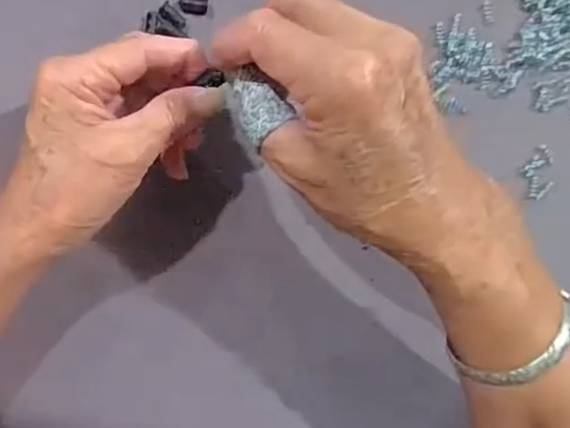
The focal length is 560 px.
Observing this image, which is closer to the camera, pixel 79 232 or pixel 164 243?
pixel 79 232

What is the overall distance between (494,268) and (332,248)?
0.367 feet

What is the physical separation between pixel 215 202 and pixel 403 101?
0.424 ft

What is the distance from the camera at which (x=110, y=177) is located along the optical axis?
9.56 inches

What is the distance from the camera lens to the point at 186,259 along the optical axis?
1.033ft

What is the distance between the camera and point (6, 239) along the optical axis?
23.2cm

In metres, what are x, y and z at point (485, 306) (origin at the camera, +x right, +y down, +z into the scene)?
(0.078, 0.039, 0.253)

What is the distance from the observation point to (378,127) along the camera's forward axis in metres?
0.22

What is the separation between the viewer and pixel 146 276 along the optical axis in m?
0.31

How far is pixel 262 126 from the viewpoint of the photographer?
0.25 m

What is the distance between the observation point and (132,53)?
0.25 metres

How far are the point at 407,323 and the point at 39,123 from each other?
24.2 centimetres

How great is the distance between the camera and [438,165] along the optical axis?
24.0 centimetres

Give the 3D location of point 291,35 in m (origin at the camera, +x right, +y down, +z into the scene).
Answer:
(0.000, -0.068, 0.225)

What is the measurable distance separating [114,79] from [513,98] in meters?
0.25

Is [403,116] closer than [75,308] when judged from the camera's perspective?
Yes

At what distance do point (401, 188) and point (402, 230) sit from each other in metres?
0.02

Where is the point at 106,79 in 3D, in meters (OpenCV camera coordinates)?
(-0.081, -0.061, 0.247)

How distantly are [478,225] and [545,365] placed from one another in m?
0.07

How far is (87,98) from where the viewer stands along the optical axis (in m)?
0.24
